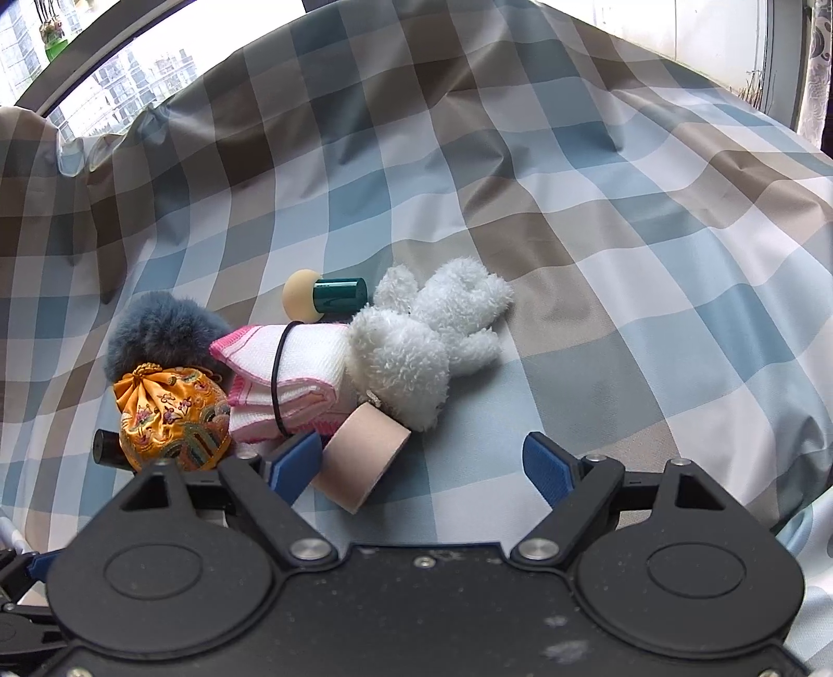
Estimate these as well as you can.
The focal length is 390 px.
Robot gripper fingers open to 3 centimeters: is the white fluffy toy too wide to fit between them? Write 1 for yes and 0 for no.
1

How far should the white fluffy toy at x=415, y=339 move left/right, up/down and forward/back, in the camera's frame, to reach where the beige tape roll at x=368, y=440 is? In cm, please.
left 2.0 centimeters; down 4.4 centimeters; back 1.8 centimeters

